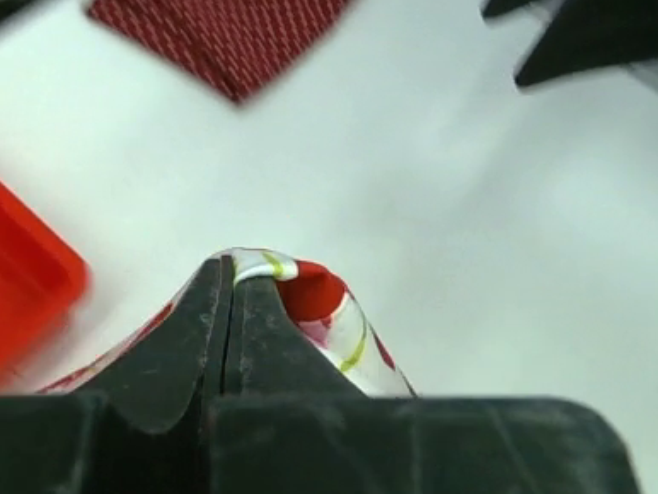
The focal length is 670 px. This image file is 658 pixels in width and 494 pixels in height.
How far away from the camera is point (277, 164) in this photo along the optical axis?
0.576 m

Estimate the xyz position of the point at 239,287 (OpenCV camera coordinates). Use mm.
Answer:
(-16, 7, 122)

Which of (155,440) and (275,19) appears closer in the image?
(155,440)

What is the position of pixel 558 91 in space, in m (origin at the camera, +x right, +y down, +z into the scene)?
(0.234, -0.160, 0.697)

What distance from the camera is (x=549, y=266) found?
59.2 centimetres

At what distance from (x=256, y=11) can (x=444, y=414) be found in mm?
659

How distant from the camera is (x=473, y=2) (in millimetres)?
733

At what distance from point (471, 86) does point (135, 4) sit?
339mm

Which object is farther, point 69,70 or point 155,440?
point 69,70

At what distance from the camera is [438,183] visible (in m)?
0.606

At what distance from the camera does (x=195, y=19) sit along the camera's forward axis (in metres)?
0.611

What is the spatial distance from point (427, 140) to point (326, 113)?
0.097 metres

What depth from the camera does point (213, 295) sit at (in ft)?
0.382

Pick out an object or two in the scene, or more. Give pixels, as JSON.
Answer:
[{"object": "flowered skirt", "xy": [331, 302]}]

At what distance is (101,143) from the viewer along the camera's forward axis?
1.793 ft

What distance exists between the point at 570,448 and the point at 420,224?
0.552 metres

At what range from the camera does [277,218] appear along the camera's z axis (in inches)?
21.68

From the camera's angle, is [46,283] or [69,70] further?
[69,70]
